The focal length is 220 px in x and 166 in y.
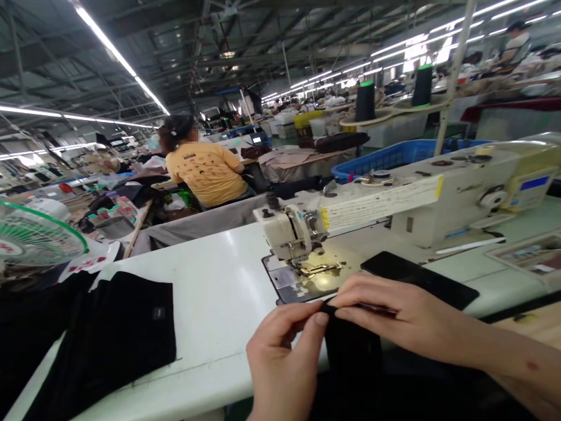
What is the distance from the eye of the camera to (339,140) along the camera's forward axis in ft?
5.497

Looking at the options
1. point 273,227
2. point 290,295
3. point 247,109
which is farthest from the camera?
point 247,109

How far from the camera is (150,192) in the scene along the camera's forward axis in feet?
4.868

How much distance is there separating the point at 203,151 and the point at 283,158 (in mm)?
547

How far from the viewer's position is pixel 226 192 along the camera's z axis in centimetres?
151.5

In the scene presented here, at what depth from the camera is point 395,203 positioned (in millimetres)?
378

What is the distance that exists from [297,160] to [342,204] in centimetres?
124.2

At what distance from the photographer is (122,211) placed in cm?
108.7

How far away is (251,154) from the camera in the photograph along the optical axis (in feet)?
6.286

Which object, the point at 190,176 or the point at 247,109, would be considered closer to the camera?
the point at 190,176

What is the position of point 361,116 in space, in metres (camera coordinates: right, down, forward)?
(0.209, -0.324, 0.612)

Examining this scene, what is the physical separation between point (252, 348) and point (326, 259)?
1.099 feet

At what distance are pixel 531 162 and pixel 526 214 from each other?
0.201 m

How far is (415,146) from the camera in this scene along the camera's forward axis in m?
1.506

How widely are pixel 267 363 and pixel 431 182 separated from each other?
399 mm

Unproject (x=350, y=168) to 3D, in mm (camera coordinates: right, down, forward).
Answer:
(401, -322, 1323)

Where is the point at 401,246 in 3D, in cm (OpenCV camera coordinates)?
(27.0, 11.0, 49.9)

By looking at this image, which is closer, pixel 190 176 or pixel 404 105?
pixel 404 105

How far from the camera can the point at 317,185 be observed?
3.860 feet

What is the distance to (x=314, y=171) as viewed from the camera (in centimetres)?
164.7

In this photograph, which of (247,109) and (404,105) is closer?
(404,105)

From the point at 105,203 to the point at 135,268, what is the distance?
1225 millimetres

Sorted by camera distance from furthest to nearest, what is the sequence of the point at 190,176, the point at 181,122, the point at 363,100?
the point at 190,176 → the point at 181,122 → the point at 363,100
